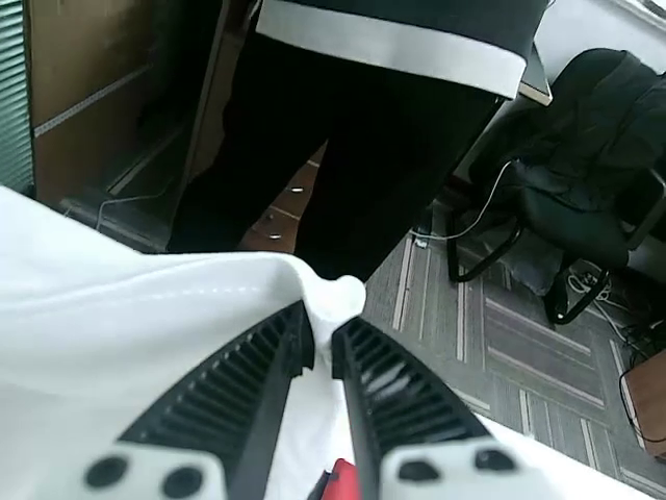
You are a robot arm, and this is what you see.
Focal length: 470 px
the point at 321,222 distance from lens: 76cm
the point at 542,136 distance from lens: 175cm
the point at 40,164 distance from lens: 114cm
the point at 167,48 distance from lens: 151cm
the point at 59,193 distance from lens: 127cm
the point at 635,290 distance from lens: 202cm
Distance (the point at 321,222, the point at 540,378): 114cm
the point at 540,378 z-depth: 155cm
